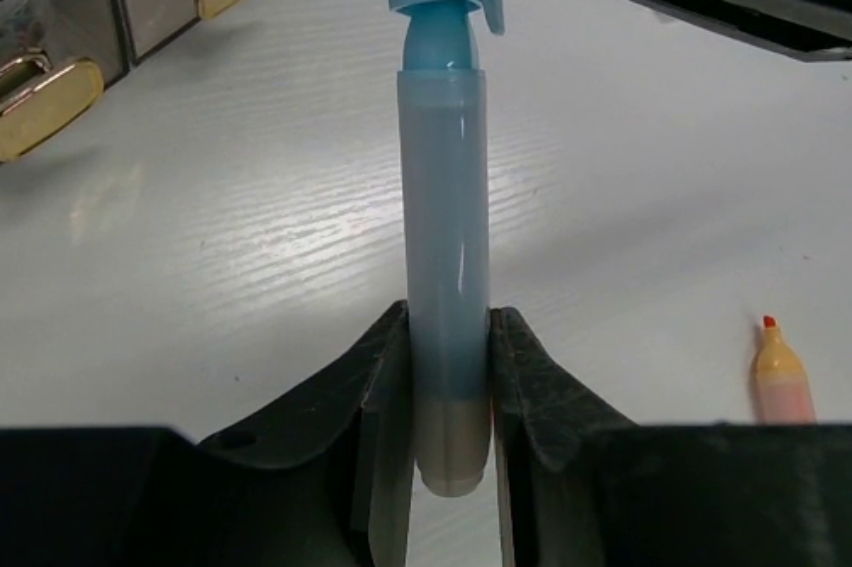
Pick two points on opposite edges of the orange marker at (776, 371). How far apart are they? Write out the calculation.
True size ≈ 2.2 cm
Opposite edges: (751, 376), (803, 366)
Size in the image = √((803 − 751)² + (376 − 366)²) = 53 px
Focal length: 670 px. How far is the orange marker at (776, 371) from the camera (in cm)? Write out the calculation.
Distance = focal length × true size ÷ size in the image = 670 × 2.2 ÷ 53 = 27.8 cm
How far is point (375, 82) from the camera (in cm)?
27.8
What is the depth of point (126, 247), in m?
0.22
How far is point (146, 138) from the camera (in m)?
0.24
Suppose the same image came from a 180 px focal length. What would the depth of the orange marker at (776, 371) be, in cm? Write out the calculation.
Distance = focal length × true size ÷ size in the image = 180 × 2.2 ÷ 53 = 7.5 cm
